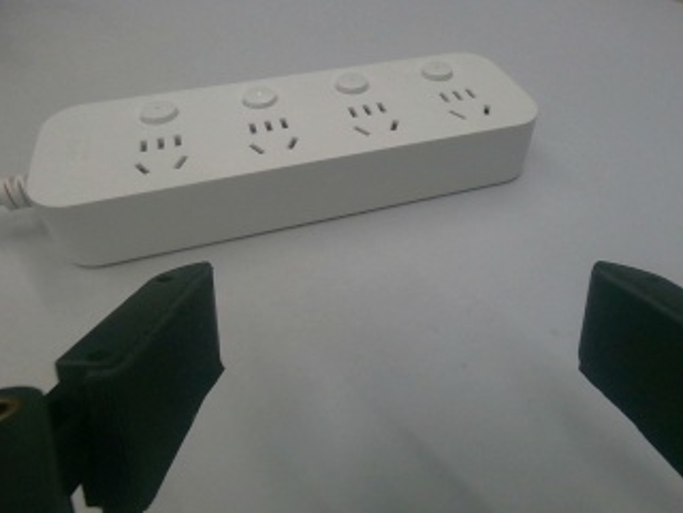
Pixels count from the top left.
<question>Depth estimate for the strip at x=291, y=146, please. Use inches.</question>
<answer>7.2 in</answer>
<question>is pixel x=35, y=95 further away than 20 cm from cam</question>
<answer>yes</answer>
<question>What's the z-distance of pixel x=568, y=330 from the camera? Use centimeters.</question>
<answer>16.2 cm</answer>
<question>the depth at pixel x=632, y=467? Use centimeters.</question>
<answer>13.1 cm</answer>
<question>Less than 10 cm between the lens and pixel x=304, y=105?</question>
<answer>no</answer>
